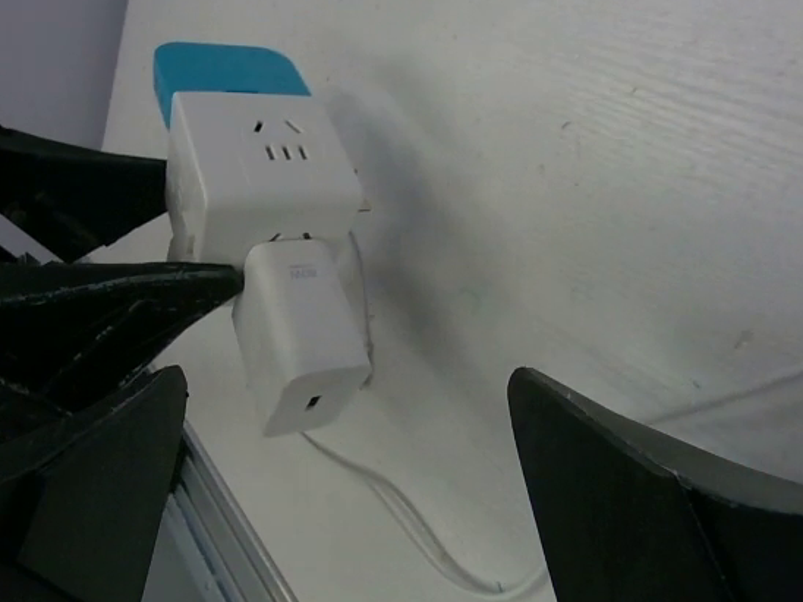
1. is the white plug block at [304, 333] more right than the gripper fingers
No
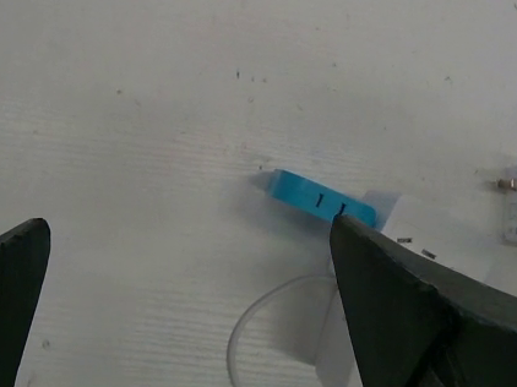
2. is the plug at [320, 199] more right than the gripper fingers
Yes
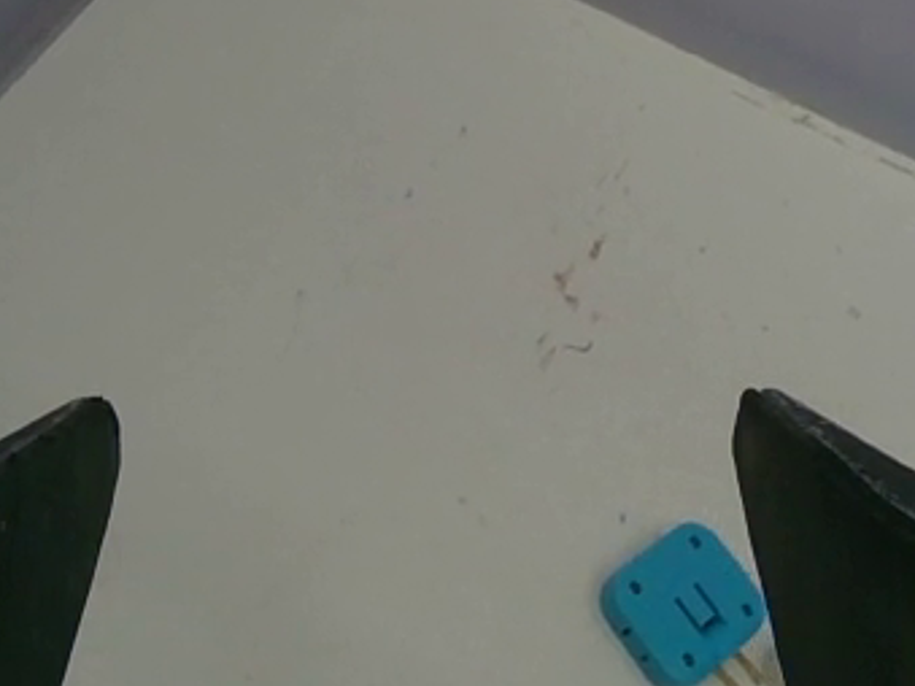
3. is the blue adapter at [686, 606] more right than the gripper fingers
Yes
